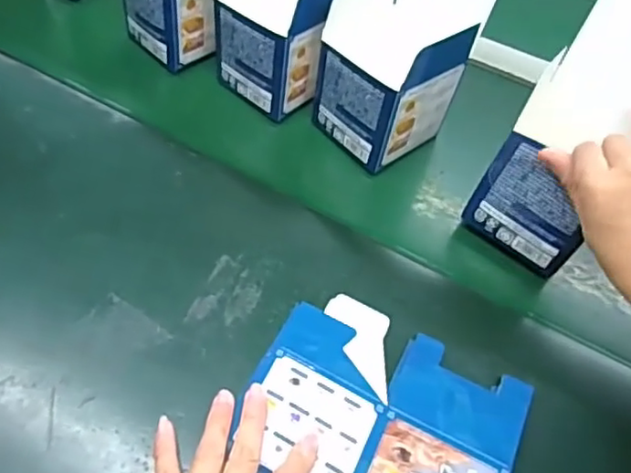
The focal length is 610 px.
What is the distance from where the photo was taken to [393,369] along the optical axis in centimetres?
42.4

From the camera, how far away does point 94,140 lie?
50.1 cm

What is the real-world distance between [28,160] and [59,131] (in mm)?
36

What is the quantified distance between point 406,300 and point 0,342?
28.2cm

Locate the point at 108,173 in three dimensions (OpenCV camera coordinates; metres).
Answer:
(-0.168, -0.051, 0.485)

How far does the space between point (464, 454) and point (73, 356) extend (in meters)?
0.26

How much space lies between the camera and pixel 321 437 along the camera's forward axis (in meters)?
0.39

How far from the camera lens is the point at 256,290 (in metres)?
0.45

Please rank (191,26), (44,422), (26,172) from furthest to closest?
(191,26)
(26,172)
(44,422)

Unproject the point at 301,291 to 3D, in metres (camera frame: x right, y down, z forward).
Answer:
(-0.011, 0.039, 0.448)

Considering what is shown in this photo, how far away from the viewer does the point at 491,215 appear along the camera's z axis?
1.544ft

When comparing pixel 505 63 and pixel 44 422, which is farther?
pixel 505 63

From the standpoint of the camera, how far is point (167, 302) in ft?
1.43

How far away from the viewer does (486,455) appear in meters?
0.40

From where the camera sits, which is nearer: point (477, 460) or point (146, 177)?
point (477, 460)

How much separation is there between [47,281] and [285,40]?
25.4cm

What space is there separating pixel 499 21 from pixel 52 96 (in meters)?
0.56

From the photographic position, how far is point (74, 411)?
395 mm

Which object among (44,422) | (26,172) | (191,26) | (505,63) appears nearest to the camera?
(44,422)

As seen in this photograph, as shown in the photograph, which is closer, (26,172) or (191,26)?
(26,172)

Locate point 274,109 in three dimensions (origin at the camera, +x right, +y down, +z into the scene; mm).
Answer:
(-36, -112, 527)

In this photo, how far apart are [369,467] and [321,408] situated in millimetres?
43

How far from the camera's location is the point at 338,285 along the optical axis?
0.46 metres
